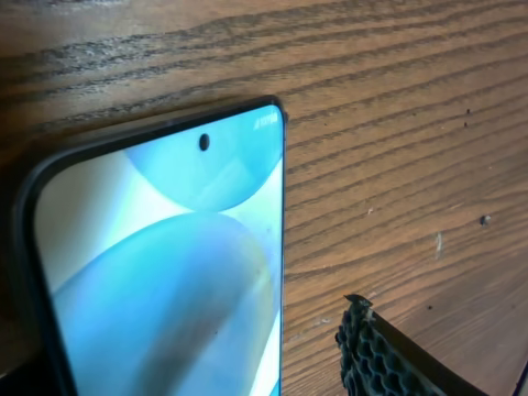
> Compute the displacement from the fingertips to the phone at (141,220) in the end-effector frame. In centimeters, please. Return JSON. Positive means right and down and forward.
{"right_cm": -1.6, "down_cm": -3.3, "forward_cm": -0.1}
